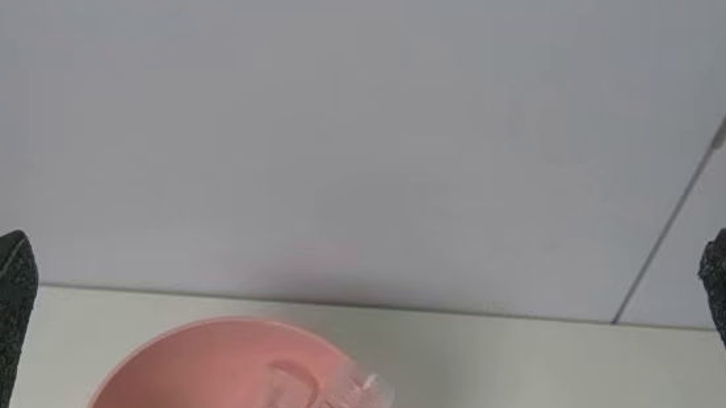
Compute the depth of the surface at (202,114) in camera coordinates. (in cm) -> 40.5 cm
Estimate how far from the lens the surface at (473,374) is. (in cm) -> 50.7 cm
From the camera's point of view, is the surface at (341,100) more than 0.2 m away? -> Yep
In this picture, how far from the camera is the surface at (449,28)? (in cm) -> 36.8 cm
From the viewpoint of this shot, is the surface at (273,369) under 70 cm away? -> Yep
